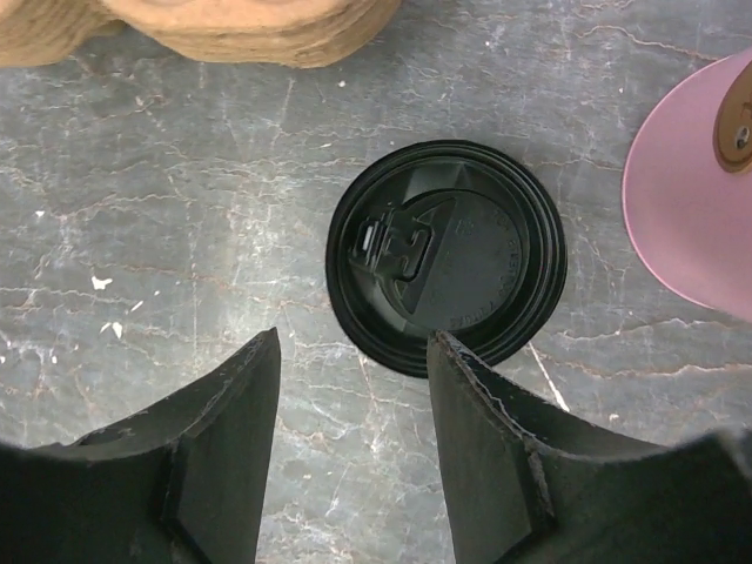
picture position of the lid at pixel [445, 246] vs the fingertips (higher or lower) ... Higher
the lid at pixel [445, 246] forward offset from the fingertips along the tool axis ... 6.5 centimeters
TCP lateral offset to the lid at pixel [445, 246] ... Right: 3.8 centimeters
